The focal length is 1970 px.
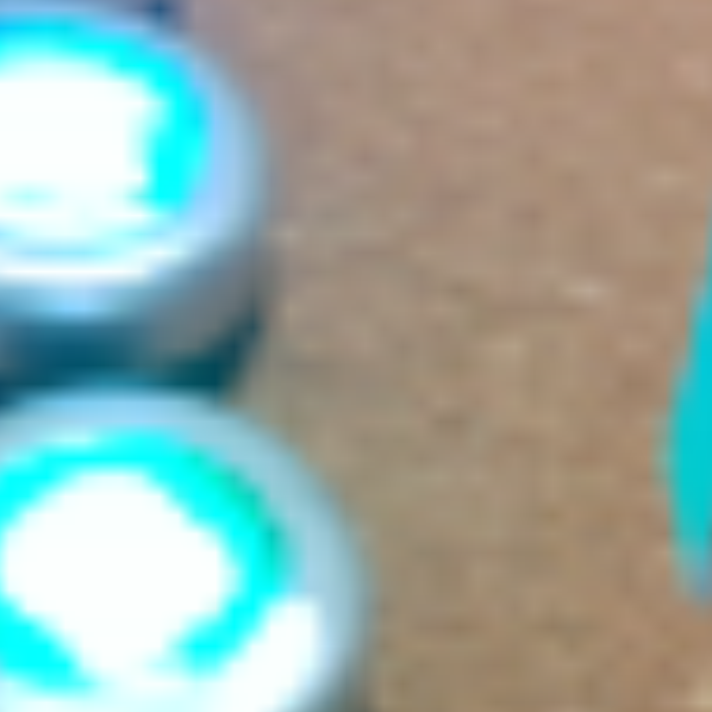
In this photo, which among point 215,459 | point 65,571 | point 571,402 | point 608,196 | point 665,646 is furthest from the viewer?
point 608,196

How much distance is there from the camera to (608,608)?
1.011 feet

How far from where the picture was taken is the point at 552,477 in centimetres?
32.4

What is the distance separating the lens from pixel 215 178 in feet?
1.007

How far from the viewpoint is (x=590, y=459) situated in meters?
0.328

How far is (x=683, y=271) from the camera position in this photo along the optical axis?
14.11 inches

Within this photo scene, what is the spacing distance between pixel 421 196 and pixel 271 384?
0.054 meters

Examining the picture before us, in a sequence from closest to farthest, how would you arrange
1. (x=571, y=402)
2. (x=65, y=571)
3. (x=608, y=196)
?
(x=65, y=571) < (x=571, y=402) < (x=608, y=196)

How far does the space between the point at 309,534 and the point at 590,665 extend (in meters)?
0.057

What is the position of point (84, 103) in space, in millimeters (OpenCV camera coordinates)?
(-42, -39, 308)

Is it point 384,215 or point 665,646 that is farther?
point 384,215

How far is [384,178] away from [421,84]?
0.090ft

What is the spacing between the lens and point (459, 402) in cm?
33.3

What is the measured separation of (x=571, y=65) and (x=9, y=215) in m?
0.140

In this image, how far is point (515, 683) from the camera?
0.976 ft

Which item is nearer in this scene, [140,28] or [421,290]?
[140,28]

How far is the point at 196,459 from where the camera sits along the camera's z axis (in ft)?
0.897

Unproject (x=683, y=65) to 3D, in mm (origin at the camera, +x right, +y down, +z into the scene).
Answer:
(64, -57, 395)

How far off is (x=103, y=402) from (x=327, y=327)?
71mm

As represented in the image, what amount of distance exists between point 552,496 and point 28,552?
0.100m

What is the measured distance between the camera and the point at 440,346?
34.1 centimetres

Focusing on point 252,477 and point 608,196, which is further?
point 608,196

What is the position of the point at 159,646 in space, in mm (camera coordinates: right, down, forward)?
(-25, 37, 251)
